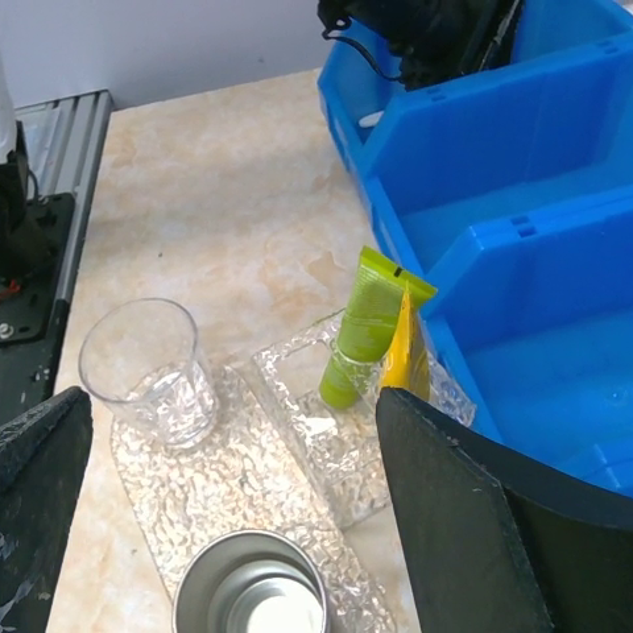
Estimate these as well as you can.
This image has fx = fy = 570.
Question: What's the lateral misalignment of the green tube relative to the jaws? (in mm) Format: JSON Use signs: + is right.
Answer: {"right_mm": 72}

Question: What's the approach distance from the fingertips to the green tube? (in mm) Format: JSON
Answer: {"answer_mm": 134}

